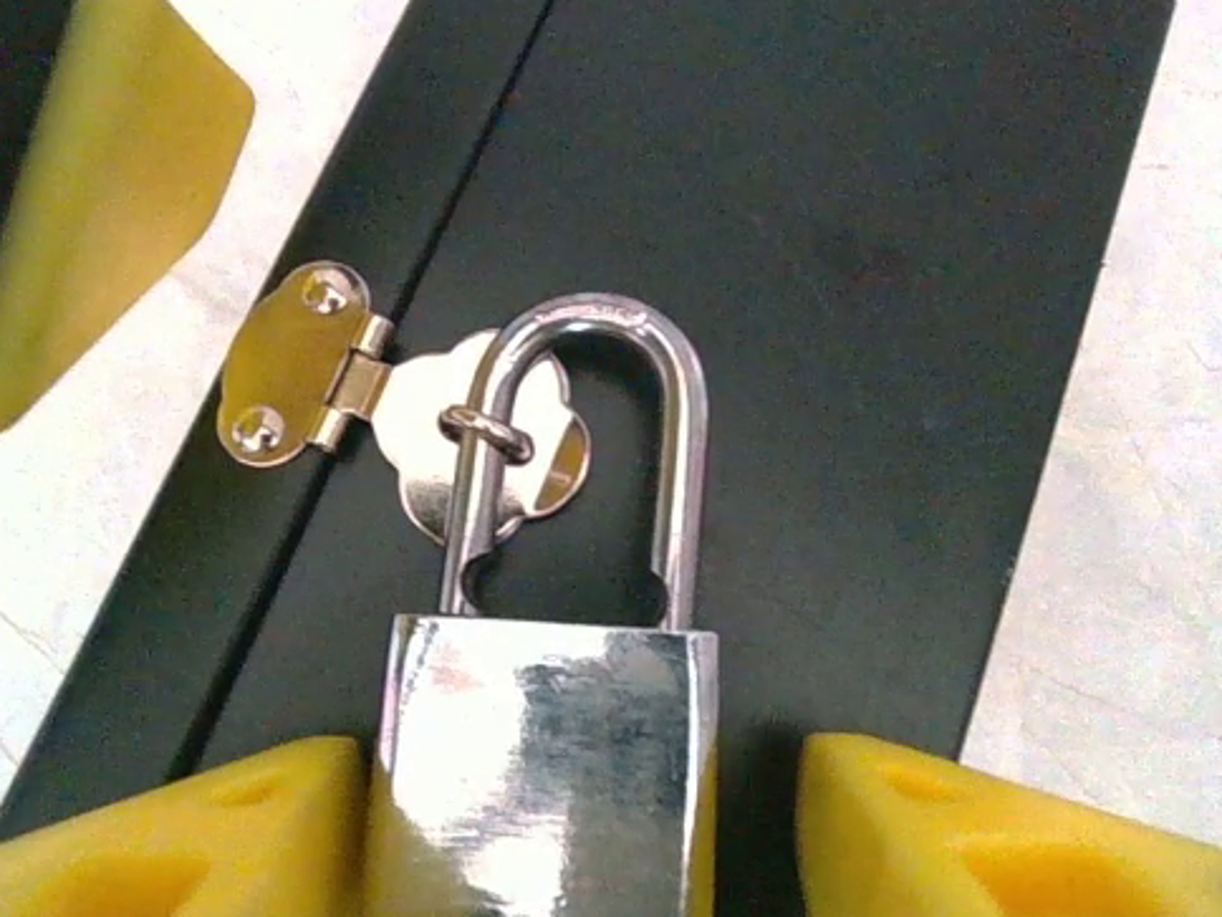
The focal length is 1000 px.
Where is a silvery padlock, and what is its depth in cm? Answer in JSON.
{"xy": [544, 771], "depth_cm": 8.1}
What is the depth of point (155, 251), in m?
0.078
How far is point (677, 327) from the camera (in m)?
0.107
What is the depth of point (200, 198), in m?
0.082
